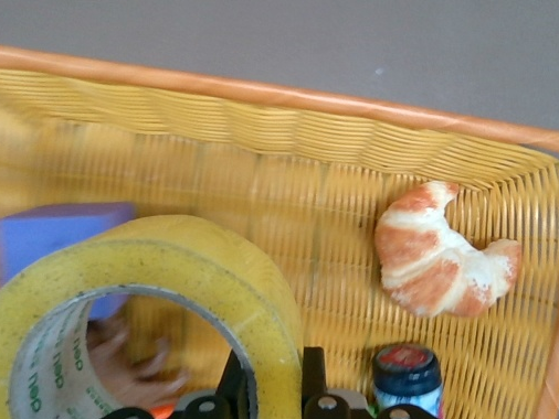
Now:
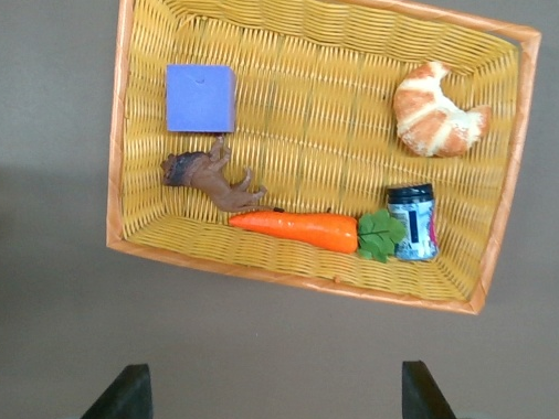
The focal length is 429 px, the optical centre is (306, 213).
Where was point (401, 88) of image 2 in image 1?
[387, 223]
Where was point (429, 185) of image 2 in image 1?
[433, 361]
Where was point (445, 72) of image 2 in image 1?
[452, 196]
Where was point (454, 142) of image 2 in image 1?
[471, 307]
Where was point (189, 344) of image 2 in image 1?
out of view
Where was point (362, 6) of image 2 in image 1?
[319, 111]
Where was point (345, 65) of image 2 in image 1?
[300, 181]
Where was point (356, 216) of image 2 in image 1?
hidden
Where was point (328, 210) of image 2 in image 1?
hidden
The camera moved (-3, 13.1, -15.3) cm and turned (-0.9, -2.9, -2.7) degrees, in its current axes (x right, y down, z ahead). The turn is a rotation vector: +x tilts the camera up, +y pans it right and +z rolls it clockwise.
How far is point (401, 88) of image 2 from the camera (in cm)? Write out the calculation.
Same point in image 1: (387, 223)
Lens distortion: small
Without the rotation = (387, 223) rotated by (0.9, 2.9, 2.7) degrees = (409, 221)
Shift in y = 221 - 88 = 133 px
Pixels from centre = 221 - 213 = 8 px
Depth = (focal length * move down - pixels from centre * move ahead) / shift = (429 * 13.1 - 8 * (-15.3)) / 133 = (5619.9 - (-122.4)) / 133 = 5742.3 / 133 = 43.2 cm
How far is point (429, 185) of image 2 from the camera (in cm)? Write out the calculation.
Same point in image 1: (433, 361)
Lens distortion: small
Without the rotation = (433, 361) rotated by (0.9, 2.9, 2.7) degrees = (449, 362)
Shift in y = 362 - 185 = 177 px
Pixels from centre = 362 - 213 = 149 px
Depth = (focal length * move down - pixels from centre * move ahead) / shift = (429 * 13.1 - 149 * (-15.3)) / 177 = (5619.9 - (-2279.7)) / 177 = 7899.6 / 177 = 44.6 cm
